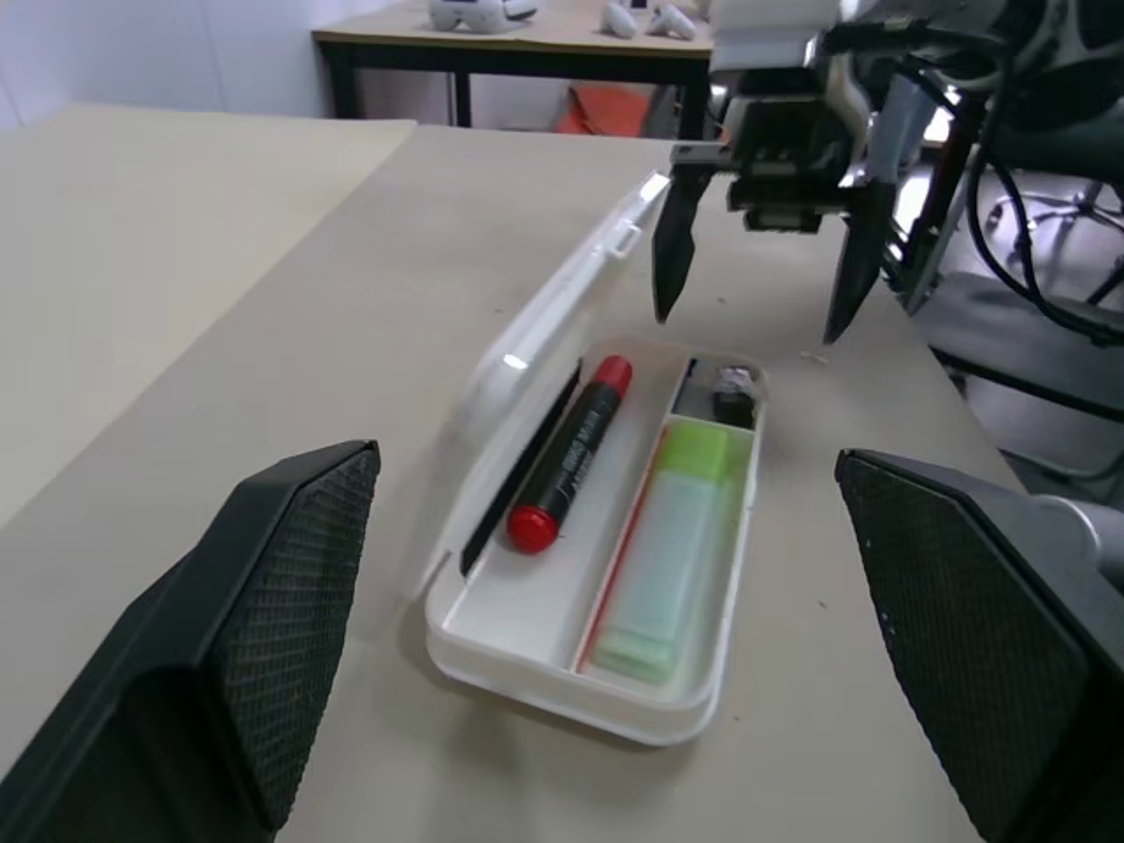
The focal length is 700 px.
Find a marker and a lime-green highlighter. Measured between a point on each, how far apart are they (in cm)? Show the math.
Marker: pixel (545, 501), depth ≈ 24.1 cm
Lime-green highlighter: pixel (641, 627), depth ≈ 20.7 cm
Offset in the image plane ≈ 4.5 cm
Depth offset = 24.1 - 20.7 = 3.4 cm
Straight-line distance = √(offset in the image plane² + depth offset²) = √(4.5² + 3.4²) = 5.6 cm
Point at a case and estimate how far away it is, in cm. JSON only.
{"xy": [510, 615], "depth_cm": 21.2}
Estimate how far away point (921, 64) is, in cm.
30.8
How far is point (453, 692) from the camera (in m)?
0.195
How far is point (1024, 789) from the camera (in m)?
0.063
